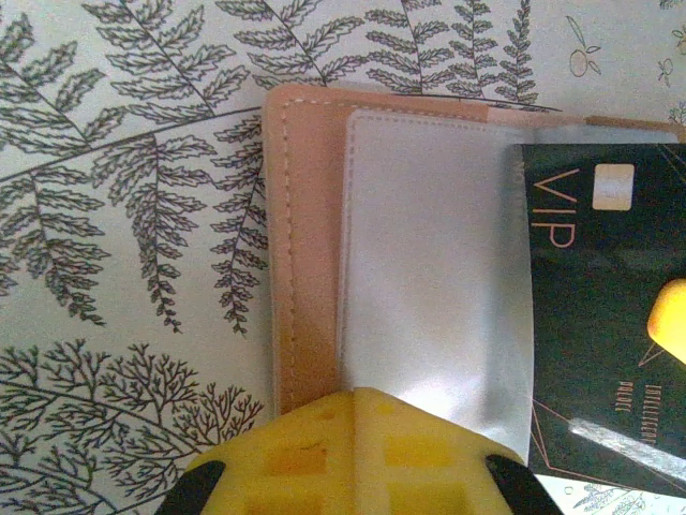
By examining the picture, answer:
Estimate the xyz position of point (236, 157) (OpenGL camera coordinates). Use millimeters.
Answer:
(-21, 19, -80)

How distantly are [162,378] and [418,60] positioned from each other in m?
0.088

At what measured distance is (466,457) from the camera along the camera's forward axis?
6.3 cm

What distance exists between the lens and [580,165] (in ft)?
0.331

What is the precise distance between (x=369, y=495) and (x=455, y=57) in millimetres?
97

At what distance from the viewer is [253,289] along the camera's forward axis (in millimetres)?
85

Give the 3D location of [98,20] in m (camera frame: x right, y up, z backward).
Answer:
(-0.040, 0.039, -0.067)

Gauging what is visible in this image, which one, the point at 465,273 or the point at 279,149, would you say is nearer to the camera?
the point at 279,149

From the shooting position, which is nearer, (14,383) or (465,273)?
(14,383)

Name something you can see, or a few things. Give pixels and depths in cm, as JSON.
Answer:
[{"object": "flat tan-brown leather card holder", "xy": [304, 248], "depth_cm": 8.5}]

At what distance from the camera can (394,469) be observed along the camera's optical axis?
0.061 metres

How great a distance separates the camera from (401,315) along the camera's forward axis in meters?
0.097

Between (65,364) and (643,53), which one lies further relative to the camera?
(643,53)

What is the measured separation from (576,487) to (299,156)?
0.154 metres

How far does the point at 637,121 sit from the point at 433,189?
96 millimetres

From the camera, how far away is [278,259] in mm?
83

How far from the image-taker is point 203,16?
0.075 m

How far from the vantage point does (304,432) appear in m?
0.072
